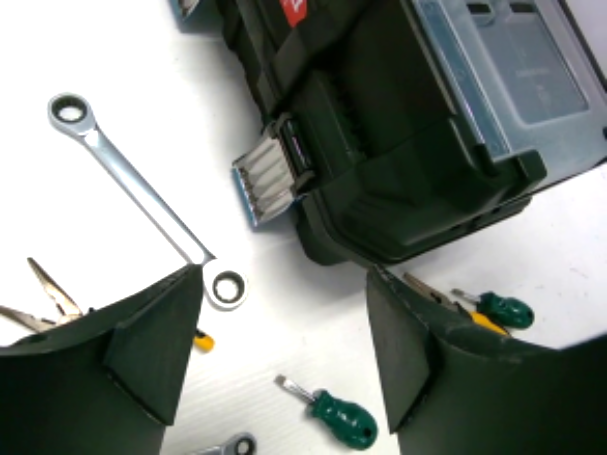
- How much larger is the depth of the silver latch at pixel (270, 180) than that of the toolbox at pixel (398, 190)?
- 10.2cm
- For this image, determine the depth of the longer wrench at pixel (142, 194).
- 31.6cm
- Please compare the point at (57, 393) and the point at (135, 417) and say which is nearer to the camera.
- The point at (57, 393)
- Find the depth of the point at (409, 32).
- 19.4cm
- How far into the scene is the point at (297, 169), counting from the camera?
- 27.8cm
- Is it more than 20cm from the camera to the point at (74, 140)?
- Yes
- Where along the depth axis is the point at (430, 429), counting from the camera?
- 8.1cm
